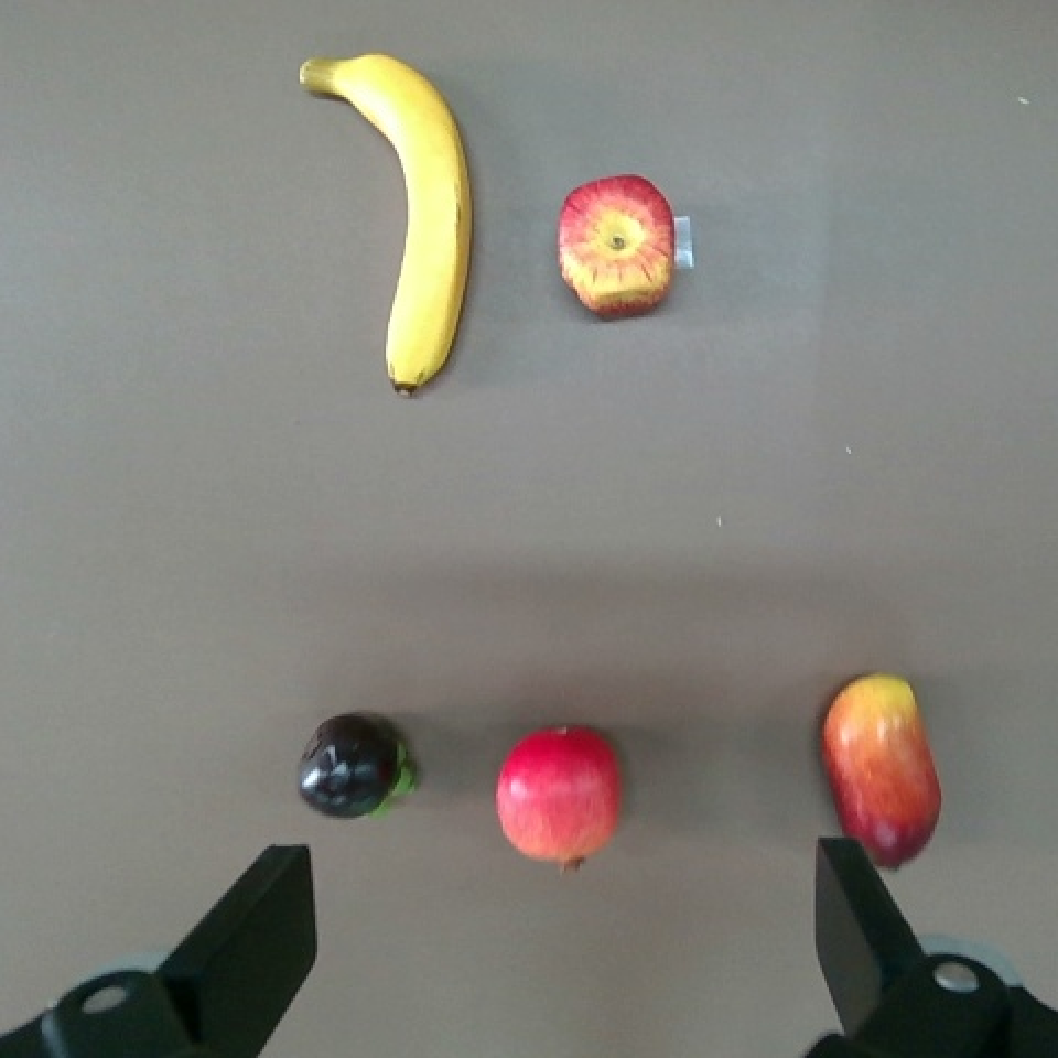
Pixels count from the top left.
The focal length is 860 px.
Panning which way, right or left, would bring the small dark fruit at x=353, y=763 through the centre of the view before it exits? left
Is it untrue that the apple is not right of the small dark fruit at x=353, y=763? yes
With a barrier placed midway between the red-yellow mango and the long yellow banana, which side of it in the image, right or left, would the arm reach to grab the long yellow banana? left
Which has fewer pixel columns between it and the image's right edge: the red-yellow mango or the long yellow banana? the red-yellow mango
